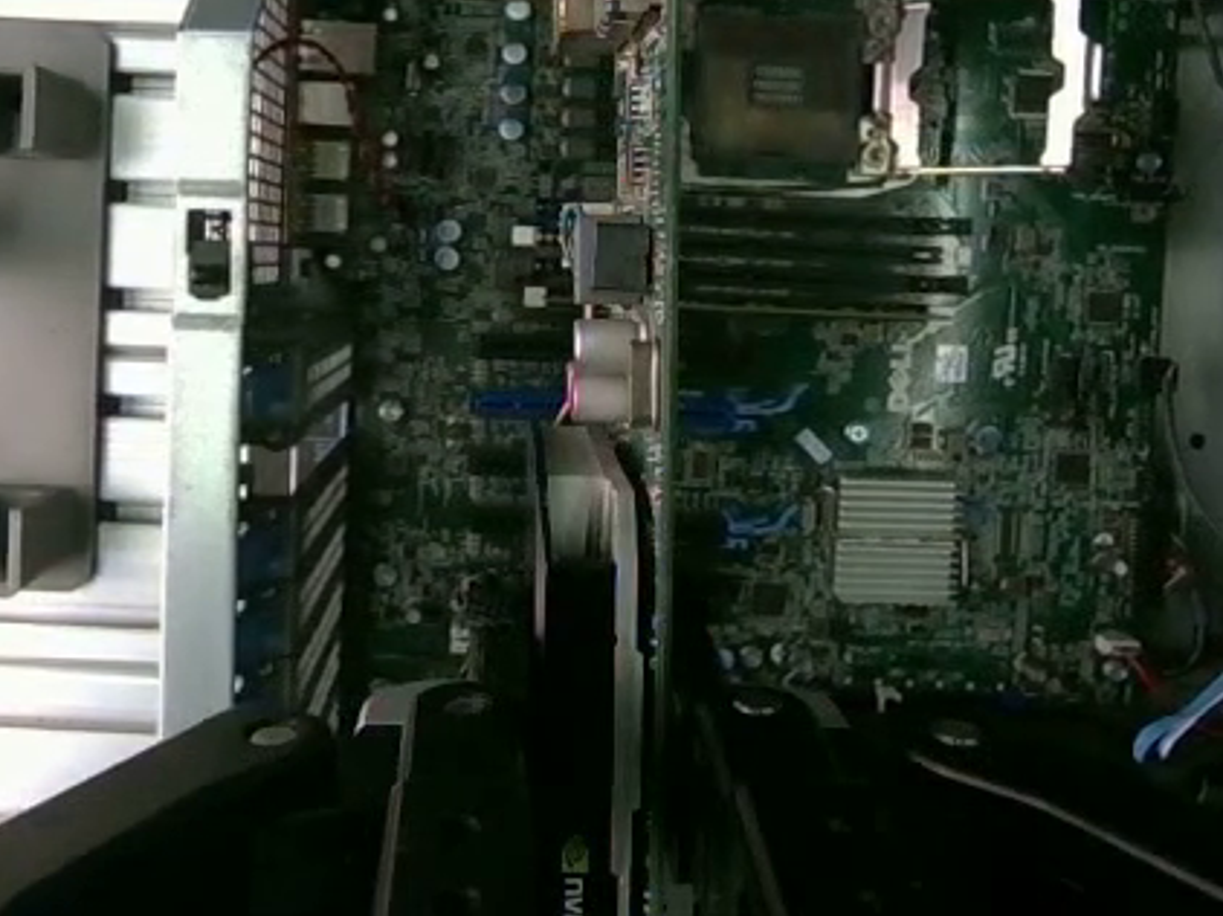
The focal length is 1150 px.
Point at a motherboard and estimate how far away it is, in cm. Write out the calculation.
Location: (891, 450)
Opposite edges: (339, 268), (1159, 279)
Apparent size = √((1159 − 339)² + (279 − 268)²) = 820 px
Physical size ≈ 29.1 cm
Distance from the camera = focal length × physical size ÷ apparent size = 1150 × 29.1 ÷ 820 = 40.8 cm
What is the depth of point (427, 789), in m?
0.09
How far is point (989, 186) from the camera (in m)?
0.40
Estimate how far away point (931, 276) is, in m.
0.40
